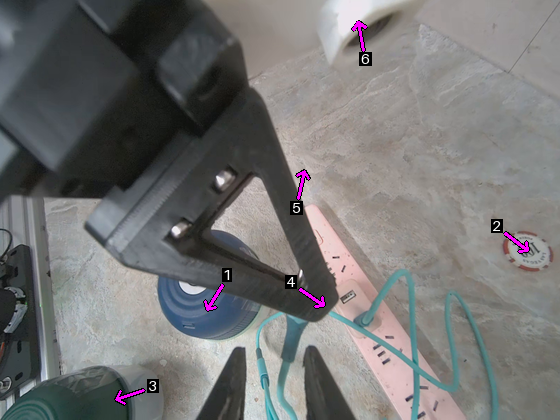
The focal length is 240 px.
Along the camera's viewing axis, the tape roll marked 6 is 9.3 cm out.
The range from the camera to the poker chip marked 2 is 25.3 cm.
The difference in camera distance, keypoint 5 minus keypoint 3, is 15.2 cm.
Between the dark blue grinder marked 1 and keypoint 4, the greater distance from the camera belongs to the dark blue grinder marked 1.
